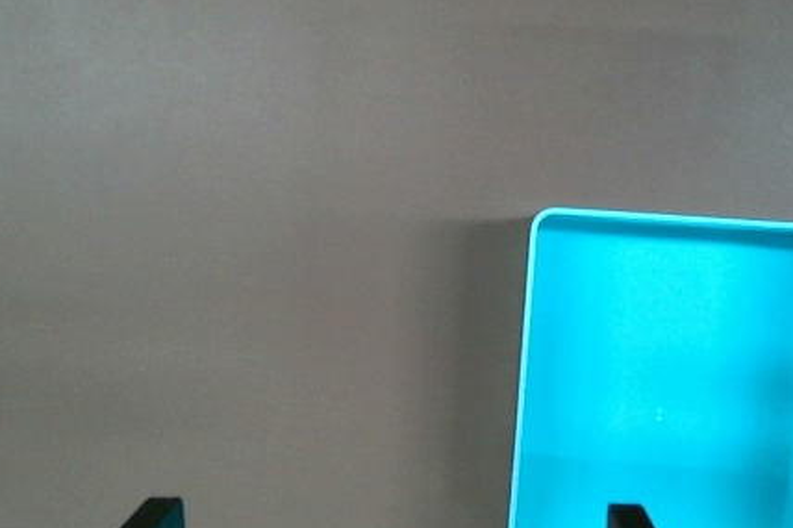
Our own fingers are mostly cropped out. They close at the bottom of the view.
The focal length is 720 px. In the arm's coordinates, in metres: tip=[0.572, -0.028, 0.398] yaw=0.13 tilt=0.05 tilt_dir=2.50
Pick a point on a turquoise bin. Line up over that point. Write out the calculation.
Turquoise bin: at (706, 377)
Where the gripper would land: (449, 294)
Gap right in the image ≈ 0.197 m
Gap up in the image ≈ -0.067 m
Image right, in the arm's axes = (cos(yaw), sin(yaw)) = (cos(0.13), sin(0.13)) = (0.992, 0.130)
Image up, in the arm's axes = (-sin(yaw), cos(yaw)) = (-0.130, 0.992)
Move = gap right * image right + gap up * image up = 0.197 * (0.992, 0.130) + (-0.067) * (-0.130, 0.992) = (0.204, -0.041) m
Goal = tip + move = (0.572, -0.028) + (0.204, -0.041) = (0.776, -0.069) m
Distance to move = sqrt(0.204^2 + (-0.041)^2) = 0.208 m
Lined up before moving (within 0.02 m)? 0.208 >= 0.02, so no
